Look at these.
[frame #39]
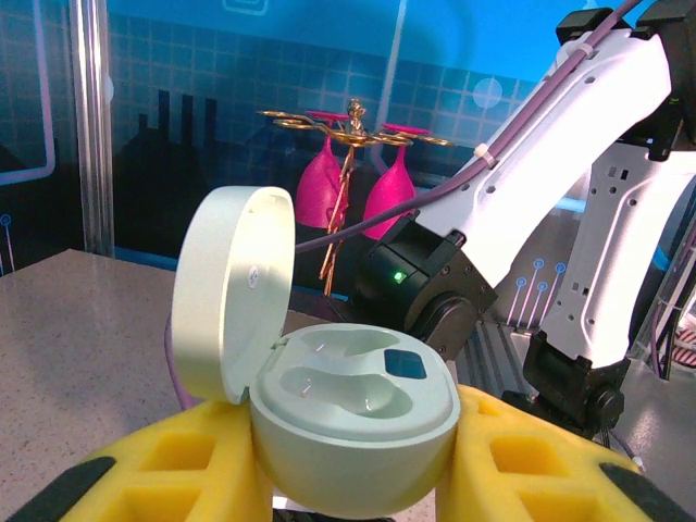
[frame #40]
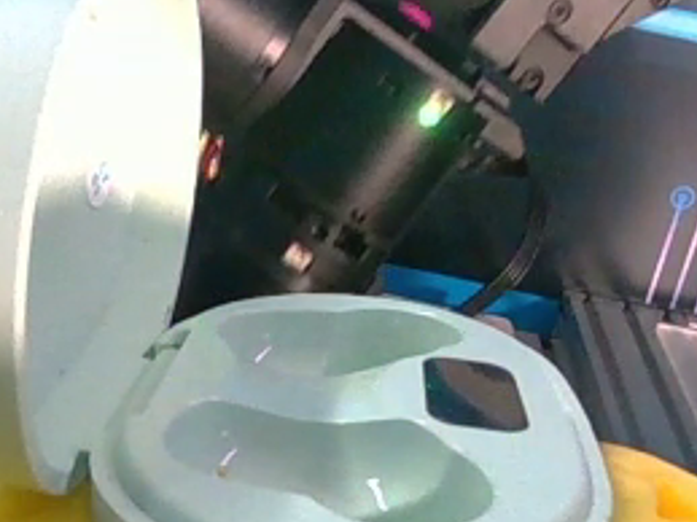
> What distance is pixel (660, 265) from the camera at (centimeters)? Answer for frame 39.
It's roughly 68.7 cm from the lens.
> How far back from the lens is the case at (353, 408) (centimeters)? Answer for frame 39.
8.1 cm or so.
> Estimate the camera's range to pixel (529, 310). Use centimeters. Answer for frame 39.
That's 74.6 cm.
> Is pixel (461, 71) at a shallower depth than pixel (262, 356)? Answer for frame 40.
No
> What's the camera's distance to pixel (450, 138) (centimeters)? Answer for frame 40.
Roughly 28.7 cm.
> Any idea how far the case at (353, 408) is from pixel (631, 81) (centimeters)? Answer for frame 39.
Around 29.3 cm.
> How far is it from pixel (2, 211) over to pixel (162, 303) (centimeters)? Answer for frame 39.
Straight line: 27.1 cm.
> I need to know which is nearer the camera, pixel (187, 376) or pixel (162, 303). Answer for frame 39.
The closer one is pixel (187, 376).
